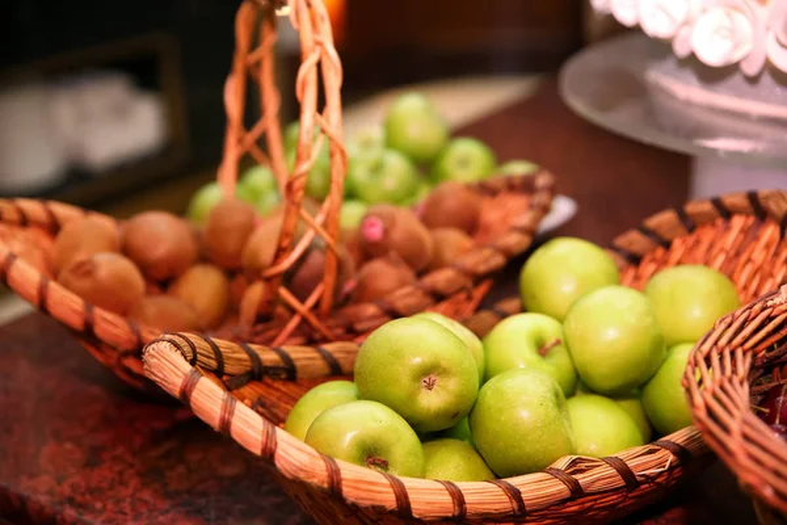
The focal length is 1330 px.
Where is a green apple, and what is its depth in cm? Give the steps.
Pixel: (419, 373)
Opposite edges: (363, 341), (472, 403)
Size in the image = √((472 − 363)² + (403 − 341)²) = 125 px
True size ≈ 7.3 cm
Distance from the camera = focal length × true size ÷ size in the image = 1330 × 7.3 ÷ 125 = 77.7 cm
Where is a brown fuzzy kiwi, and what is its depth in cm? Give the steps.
Pixel: (105, 281)
Opposite edges: (62, 271), (143, 292)
Size in the image = √((143 − 62)² + (292 − 271)²) = 84 px
True size ≈ 6.0 cm
Distance from the camera = focal length × true size ÷ size in the image = 1330 × 6.0 ÷ 84 = 95.0 cm
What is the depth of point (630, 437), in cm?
82.0
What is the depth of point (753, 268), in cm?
91.6
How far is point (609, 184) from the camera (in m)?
1.310
